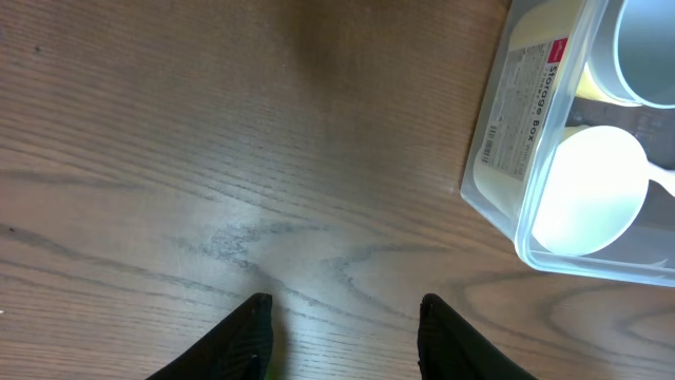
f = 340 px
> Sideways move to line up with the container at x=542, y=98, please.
111 mm right
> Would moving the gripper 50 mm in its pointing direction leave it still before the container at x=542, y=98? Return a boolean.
true
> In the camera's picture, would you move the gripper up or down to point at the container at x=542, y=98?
up
